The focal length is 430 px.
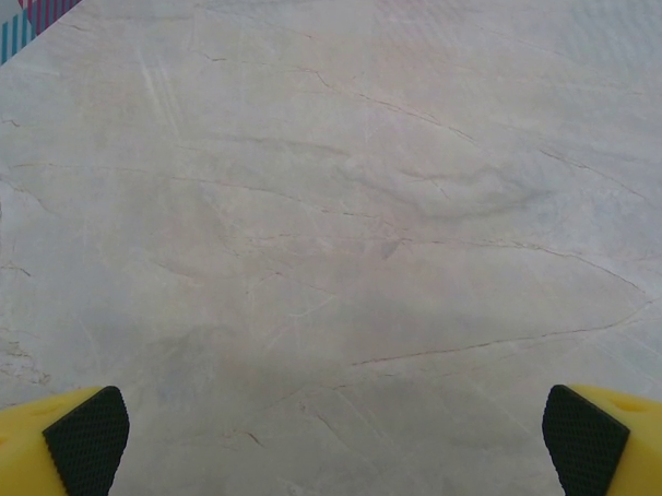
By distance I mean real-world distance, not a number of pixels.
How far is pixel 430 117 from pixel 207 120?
0.119 m

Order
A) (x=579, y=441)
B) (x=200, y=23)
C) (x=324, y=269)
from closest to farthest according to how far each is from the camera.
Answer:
1. (x=579, y=441)
2. (x=324, y=269)
3. (x=200, y=23)

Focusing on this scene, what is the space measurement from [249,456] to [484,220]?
132mm

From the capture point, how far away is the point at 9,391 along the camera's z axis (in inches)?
5.67

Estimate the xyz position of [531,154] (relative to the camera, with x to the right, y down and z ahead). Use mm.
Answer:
(98, -46, 209)

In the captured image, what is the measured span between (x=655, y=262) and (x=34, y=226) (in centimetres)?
26.2

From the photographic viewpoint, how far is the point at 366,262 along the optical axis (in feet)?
0.572

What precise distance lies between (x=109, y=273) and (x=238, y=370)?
0.070m

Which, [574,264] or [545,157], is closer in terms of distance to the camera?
[574,264]

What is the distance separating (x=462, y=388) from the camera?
0.472 ft

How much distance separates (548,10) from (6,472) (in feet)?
1.218

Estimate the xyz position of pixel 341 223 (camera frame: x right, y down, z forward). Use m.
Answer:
(0.004, -0.011, 0.187)

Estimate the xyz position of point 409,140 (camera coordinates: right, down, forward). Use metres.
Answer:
(0.039, -0.054, 0.217)

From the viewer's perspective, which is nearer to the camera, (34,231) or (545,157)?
(34,231)

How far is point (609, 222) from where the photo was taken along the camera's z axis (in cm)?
18.6

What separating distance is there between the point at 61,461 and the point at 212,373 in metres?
0.076

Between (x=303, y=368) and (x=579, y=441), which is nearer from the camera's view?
(x=579, y=441)

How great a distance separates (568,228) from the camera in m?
0.184

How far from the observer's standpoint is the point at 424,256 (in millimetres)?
177

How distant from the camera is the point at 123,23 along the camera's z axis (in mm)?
292

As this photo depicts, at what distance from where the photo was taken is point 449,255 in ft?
0.579

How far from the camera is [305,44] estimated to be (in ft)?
0.895

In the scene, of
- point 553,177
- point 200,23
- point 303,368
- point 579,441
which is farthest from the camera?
point 200,23
